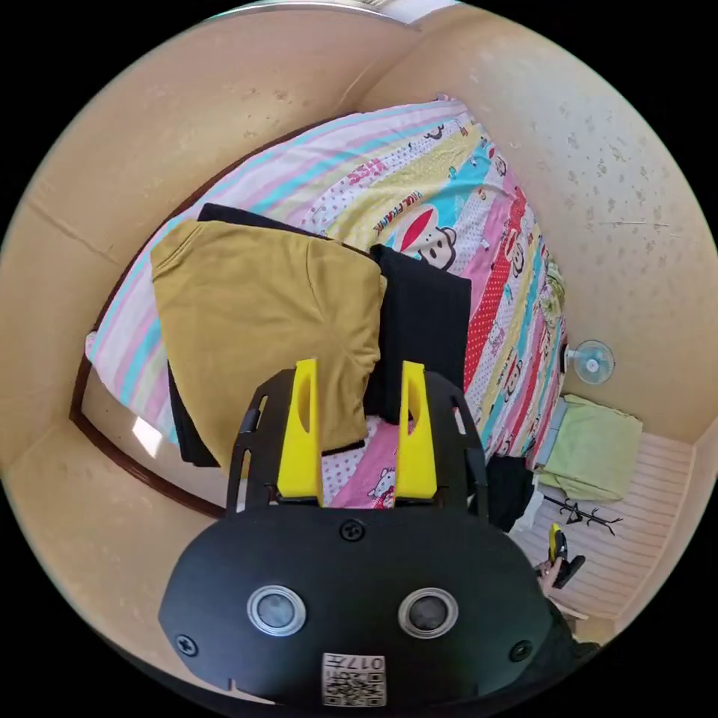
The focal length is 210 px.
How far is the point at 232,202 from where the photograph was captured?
209mm

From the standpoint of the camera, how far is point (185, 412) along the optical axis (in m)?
0.208

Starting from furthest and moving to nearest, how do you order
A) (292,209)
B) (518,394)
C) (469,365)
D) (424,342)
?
(518,394), (469,365), (424,342), (292,209)

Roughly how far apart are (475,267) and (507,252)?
27.9cm

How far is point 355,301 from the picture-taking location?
0.266m

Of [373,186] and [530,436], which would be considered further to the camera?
[530,436]

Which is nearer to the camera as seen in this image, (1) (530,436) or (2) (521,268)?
(2) (521,268)

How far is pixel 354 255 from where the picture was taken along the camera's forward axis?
26.0 centimetres

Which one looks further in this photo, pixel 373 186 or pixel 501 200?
pixel 501 200

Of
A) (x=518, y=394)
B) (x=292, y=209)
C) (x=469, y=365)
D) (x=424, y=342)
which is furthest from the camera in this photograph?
(x=518, y=394)

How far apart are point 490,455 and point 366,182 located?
0.937 meters

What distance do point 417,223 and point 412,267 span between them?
0.436ft

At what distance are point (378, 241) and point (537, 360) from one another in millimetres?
1001

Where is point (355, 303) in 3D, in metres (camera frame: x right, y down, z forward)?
(-0.007, -0.082, 0.266)

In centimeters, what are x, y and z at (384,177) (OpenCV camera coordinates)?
(4.5, -37.2, 31.7)

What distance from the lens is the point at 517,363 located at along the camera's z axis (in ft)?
2.276

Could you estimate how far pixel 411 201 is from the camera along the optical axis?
34.4 cm

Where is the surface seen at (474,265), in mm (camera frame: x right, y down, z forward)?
(305, -270, 483)

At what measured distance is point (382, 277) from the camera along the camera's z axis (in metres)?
0.308

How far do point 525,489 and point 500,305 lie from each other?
0.709 metres

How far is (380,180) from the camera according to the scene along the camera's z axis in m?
0.314

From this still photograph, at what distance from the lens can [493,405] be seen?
0.638 metres

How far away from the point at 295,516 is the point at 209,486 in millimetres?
1139
